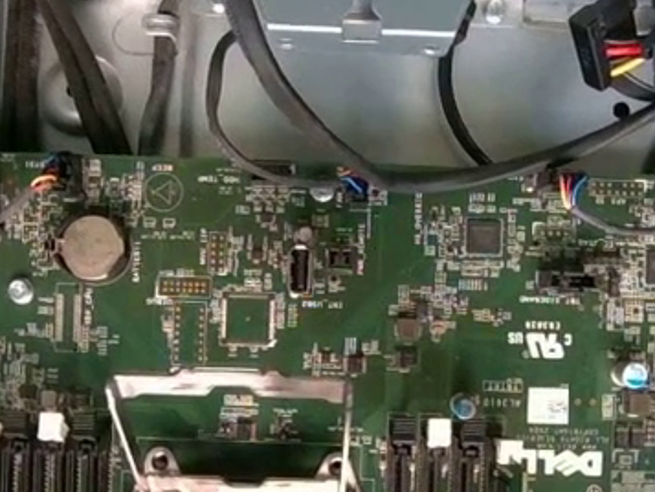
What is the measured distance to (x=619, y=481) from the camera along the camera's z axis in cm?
22.4

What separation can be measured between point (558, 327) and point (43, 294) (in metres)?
0.16

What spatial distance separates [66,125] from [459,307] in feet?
0.48

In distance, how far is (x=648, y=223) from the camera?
233mm

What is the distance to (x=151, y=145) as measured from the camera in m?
0.25

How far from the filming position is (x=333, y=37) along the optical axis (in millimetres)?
157

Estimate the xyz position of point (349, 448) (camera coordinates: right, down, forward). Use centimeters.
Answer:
(0.7, 6.4, 22.5)

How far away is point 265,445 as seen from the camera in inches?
8.86

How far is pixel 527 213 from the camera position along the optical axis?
0.23 metres

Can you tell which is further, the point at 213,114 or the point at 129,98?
the point at 129,98

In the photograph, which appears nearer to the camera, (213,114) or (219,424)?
(213,114)

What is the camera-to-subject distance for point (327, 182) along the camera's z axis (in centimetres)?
20.3

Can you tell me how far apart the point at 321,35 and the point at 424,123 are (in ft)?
0.33

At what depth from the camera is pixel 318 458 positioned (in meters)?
0.23

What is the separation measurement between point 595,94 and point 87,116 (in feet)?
0.56

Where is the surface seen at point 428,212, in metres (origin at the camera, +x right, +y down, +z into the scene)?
(0.032, -0.010, 0.233)

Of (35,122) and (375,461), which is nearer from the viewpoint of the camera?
(375,461)

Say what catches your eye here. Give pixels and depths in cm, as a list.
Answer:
- green motherboard (481, 327): 22.9 cm
- cpu cover (233, 388): 22.7 cm
